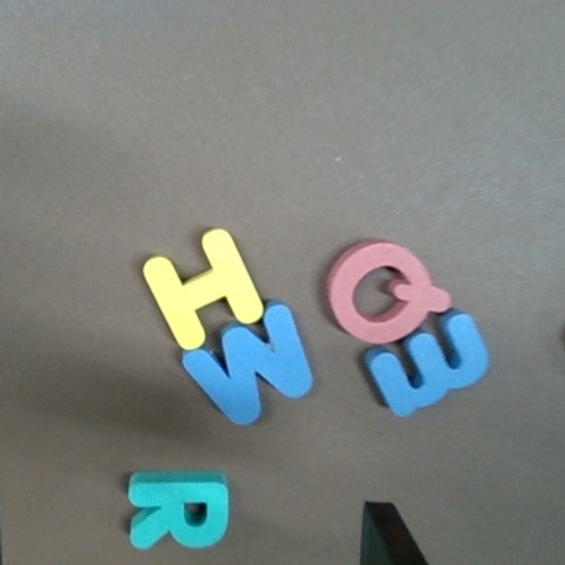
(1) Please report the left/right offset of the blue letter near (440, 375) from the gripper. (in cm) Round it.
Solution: Right by 8 cm.
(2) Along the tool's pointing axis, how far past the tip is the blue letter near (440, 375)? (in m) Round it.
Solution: Approx. 0.04 m.
